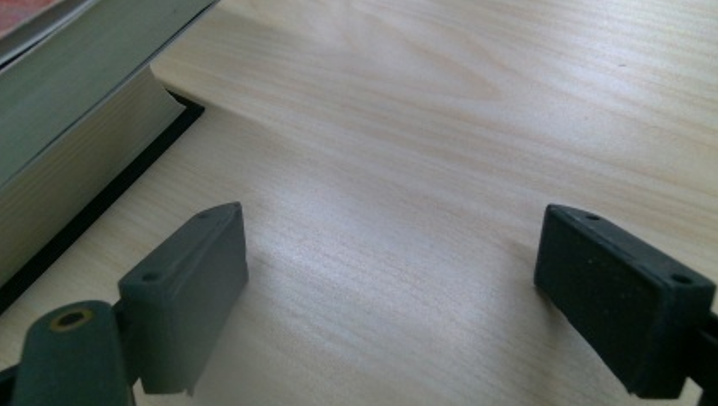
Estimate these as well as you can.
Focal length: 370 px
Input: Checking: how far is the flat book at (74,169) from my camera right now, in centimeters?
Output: 10.2 cm
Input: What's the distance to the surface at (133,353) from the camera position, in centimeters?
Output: 6.1 cm
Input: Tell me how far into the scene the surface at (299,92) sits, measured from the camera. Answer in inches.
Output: 5.3 in
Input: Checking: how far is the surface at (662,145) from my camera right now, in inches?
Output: 4.9 in
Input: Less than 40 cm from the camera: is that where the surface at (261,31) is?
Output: Yes
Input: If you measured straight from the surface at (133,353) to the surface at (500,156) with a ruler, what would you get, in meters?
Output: 0.111 m
